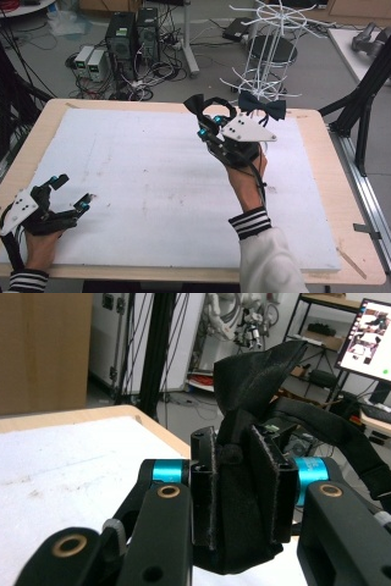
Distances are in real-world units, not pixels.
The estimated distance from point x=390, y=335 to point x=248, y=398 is 1.620 metres.
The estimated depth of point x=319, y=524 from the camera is 0.061 metres.
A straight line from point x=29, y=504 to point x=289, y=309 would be 3.388 metres long.
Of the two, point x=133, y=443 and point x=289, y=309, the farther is point x=289, y=309.
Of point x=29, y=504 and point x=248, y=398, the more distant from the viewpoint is point x=29, y=504.
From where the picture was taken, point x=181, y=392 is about 2.921 metres away.
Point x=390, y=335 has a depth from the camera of 1.294 metres.
